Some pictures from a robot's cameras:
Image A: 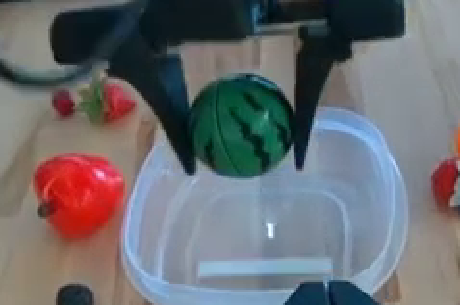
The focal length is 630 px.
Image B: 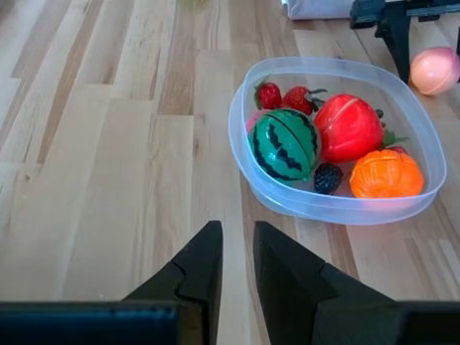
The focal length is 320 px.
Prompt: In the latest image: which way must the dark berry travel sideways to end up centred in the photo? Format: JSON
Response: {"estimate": "left"}

